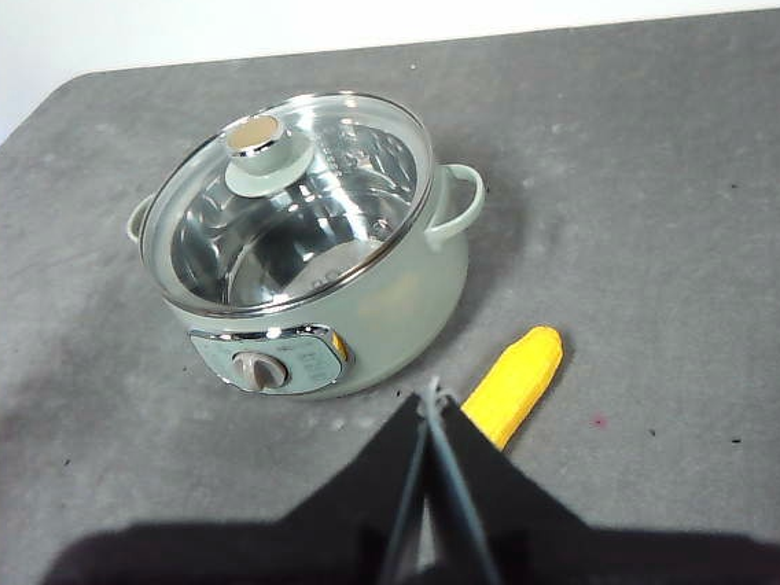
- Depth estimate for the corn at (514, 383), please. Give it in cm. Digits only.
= 44.3
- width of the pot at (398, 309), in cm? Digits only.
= 22.2
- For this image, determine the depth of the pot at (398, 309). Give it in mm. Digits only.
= 450
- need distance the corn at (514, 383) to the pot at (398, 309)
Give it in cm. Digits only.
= 9.9
